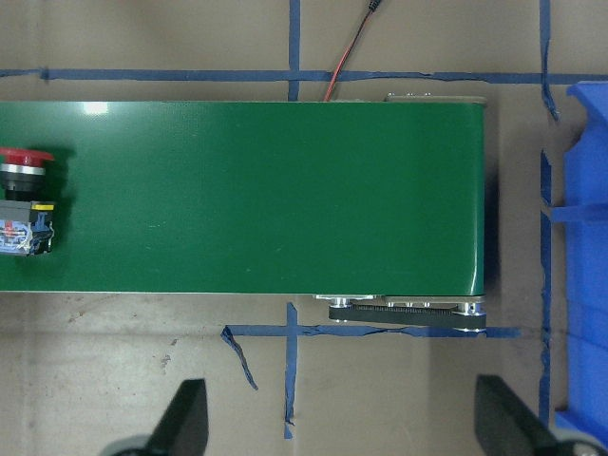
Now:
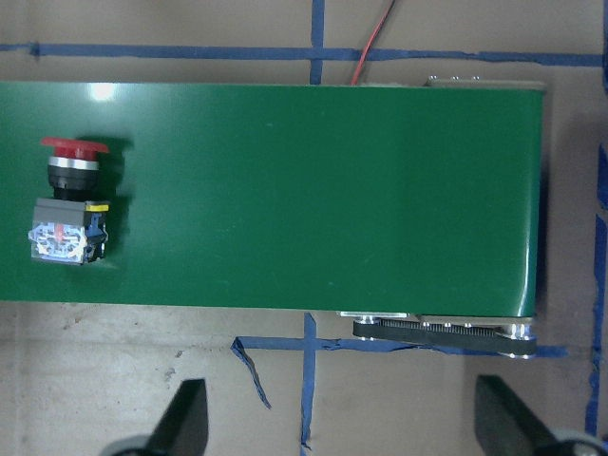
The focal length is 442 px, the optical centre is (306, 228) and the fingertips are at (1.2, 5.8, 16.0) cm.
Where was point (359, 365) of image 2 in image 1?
[336, 348]
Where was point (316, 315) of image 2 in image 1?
[297, 305]
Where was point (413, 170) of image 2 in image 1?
[373, 172]
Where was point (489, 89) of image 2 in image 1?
[437, 103]
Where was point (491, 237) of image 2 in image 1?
[444, 227]
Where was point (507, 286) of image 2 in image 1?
[459, 269]
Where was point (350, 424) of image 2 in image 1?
[329, 402]
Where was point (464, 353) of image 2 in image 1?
[429, 336]
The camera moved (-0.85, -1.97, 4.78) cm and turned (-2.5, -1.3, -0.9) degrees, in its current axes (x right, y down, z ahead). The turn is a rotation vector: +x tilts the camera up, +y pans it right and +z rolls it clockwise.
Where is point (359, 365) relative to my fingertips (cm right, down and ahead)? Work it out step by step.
Match in image 1: (336, 348)
Lens distortion: small
Without the rotation = (336, 348) rotated by (2.5, 1.3, 0.9) degrees = (344, 328)
Disparity in y = 328 - 365 = -37 px
Pixels from centre = 328 - 228 = 100 px
Depth = (focal length * move down - pixels from centre * move ahead) / disparity = (442 * (-1.97) - 100 * 4.78) / (-37) = (-870.74 - 478) / (-37) = -1348.74 / (-37) = 36.5 cm
Right of the camera = (x - centre x) * depth / focal length = (359 - 306) * 36.5 / 442 = 4.4 cm
Down from the camera = (y - centre y) * depth / focal length = (365 - 228) * 36.5 / 442 = 11.3 cm
Offset = (right, down, depth) - fingertips = (4.4, 11.3, 36.5) - (1.2, 5.8, 16.0) = (3.2, 5.5, 20.5) cm
Would the fingertips close on that exact spot? no
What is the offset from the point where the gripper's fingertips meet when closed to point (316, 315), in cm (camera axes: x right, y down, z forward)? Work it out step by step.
Match in image 1: (297, 305)
Lens distortion: small
Without the rotation = (297, 305) rotated by (2.5, 1.3, 0.9) degrees = (306, 285)
Disparity in y = 285 - 315 = -30 px
Pixels from centre = 285 - 228 = 57 px
Depth = (focal length * move down - pixels from centre * move ahead) / disparity = (442 * (-1.97) - 57 * 4.78) / (-30) = (-870.74 - 272.46) / (-30) = -1143.2 / (-30) = 38.1 cm
Right of the camera = (x - centre x) * depth / focal length = (316 - 306) * 38.1 / 442 = 0.9 cm
Down from the camera = (y - centre y) * depth / focal length = (315 - 228) * 38.1 / 442 = 7.5 cm
Offset = (right, down, depth) - fingertips = (0.9, 7.5, 38.1) - (1.2, 5.8, 16.0) = (-0.3, 1.7, 22.1) cm
Would the fingertips close on that exact spot? no
